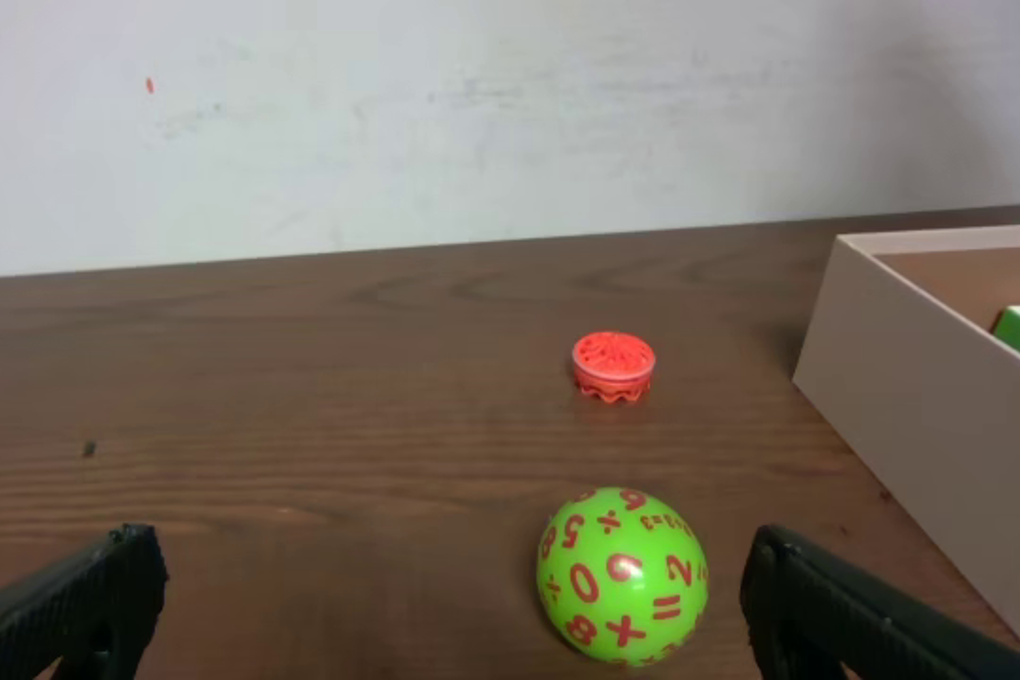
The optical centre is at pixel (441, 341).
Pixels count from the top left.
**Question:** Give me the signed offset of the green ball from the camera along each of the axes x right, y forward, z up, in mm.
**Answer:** (63, 217, -74)

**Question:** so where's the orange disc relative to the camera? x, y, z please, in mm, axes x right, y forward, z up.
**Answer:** (108, 391, -9)

